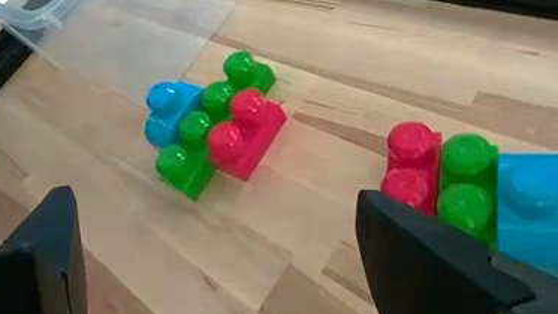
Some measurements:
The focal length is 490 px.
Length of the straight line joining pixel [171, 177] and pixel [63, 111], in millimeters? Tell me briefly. The estimated distance from pixel [63, 111] to pixel [171, 177] is 218 mm.
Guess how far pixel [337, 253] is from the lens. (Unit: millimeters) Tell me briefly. From where the picture was taken, pixel [337, 253] is about 319 mm away.
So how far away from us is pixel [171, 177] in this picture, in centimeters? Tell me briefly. The z-distance from the camera to pixel [171, 177] is 36.4 cm.
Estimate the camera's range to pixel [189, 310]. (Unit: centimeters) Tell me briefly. In camera coordinates, pixel [189, 310] has a depth of 33.5 cm.
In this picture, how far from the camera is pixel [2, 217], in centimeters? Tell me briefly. In this image, the depth of pixel [2, 217] is roughly 45.7 cm.
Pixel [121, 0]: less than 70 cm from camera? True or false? true
